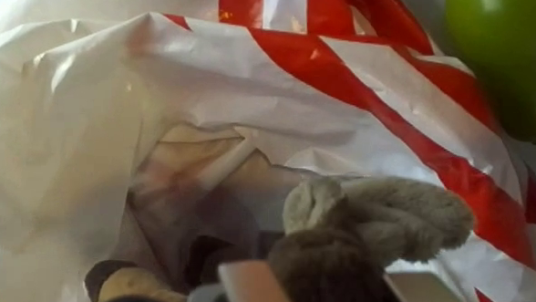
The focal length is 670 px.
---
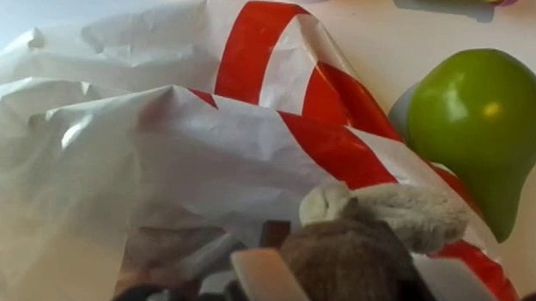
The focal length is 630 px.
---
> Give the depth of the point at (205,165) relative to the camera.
274 mm
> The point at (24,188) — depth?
231 mm
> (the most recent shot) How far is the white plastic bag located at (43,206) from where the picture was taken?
237 mm
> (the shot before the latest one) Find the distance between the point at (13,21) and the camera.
307 mm
